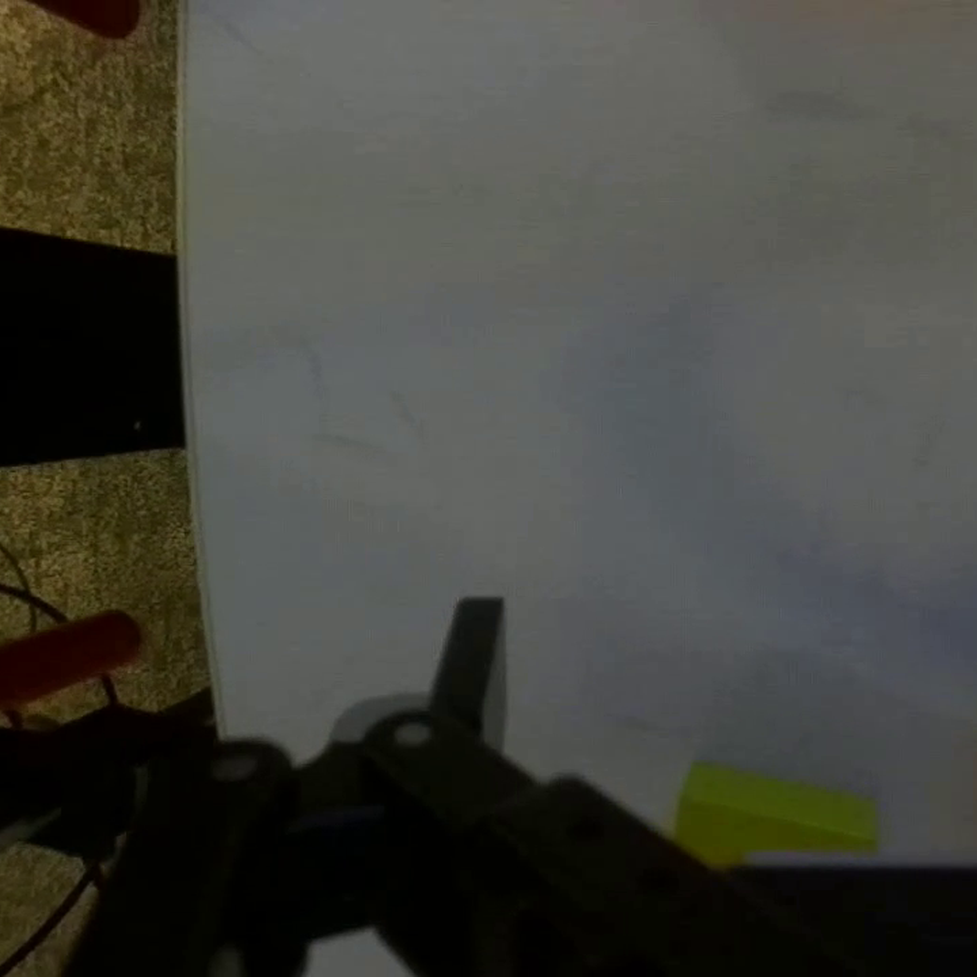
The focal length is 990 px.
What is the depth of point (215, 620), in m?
0.20
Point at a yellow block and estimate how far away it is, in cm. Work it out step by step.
Pixel: (748, 812)
Opposite edges: (677, 807), (873, 850)
Size in the image = √((873 - 677)² + (850 - 807)²) = 201 px
Actual size ≈ 3.3 cm
Distance from the camera = focal length × actual size / size in the image = 990 × 3.3 / 201 = 16.3 cm
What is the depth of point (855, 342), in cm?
16.5
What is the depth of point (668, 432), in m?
0.17
